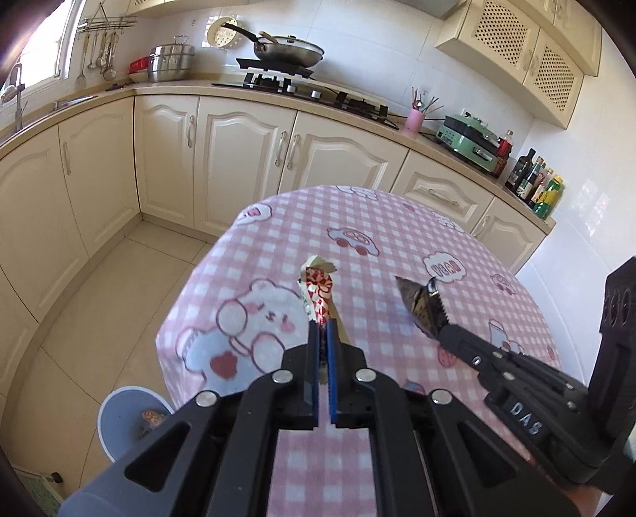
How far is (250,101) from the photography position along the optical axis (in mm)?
714

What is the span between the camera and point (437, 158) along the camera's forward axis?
745mm

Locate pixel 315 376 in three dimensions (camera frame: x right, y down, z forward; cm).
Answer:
(-0.2, 4.1, 8.4)

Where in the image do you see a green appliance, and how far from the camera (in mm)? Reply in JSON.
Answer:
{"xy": [471, 141], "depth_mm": 782}

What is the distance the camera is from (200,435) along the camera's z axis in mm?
49

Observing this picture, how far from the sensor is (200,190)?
3.274 feet

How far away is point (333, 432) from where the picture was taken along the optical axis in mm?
141

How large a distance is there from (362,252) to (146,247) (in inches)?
49.14

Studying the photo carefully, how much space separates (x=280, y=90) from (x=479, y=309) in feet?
3.307

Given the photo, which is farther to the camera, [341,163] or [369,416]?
[341,163]

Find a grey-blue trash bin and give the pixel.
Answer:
(127, 421)

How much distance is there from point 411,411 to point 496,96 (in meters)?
1.665

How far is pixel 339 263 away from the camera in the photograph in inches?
10.76

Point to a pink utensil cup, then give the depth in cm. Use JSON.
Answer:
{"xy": [413, 119], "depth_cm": 100.4}

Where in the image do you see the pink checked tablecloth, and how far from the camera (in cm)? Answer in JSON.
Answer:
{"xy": [357, 255], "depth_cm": 29.4}

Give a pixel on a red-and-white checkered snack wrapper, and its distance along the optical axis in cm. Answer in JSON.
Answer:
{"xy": [317, 292], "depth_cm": 14.2}

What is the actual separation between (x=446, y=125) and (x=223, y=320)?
4.116ft

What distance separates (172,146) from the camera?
0.859 meters

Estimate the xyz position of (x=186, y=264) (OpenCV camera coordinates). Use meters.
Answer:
(-0.660, -0.004, 1.080)

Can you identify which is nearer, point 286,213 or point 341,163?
point 286,213

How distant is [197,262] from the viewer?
1113mm

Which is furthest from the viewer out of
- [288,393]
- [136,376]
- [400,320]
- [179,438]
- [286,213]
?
[136,376]
